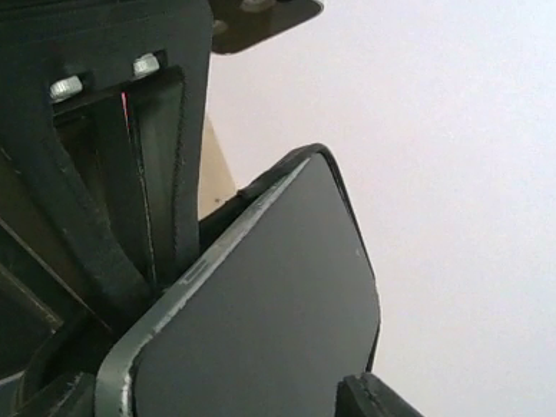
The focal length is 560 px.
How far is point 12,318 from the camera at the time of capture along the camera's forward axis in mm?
355

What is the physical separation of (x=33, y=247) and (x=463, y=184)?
1.498ft

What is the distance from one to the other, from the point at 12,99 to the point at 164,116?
42mm

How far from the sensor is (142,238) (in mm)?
123

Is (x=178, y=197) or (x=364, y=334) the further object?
(x=364, y=334)

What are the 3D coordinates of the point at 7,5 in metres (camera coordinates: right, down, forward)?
(-0.040, -0.030, 0.079)

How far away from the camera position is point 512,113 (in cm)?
47.9

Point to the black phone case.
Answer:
[260,187]

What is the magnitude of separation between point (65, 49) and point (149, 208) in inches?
1.69

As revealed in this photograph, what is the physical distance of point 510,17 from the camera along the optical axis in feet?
1.55

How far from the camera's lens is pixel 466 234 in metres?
0.51

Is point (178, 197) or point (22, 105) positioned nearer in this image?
point (22, 105)

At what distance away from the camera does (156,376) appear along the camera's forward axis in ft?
0.29

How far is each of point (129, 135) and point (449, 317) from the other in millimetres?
457

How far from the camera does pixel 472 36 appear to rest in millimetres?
490

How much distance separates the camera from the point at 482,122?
492mm

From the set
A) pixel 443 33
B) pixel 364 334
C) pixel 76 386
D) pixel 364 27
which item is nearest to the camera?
pixel 76 386

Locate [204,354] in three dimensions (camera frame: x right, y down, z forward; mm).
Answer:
(-14, 27, 103)
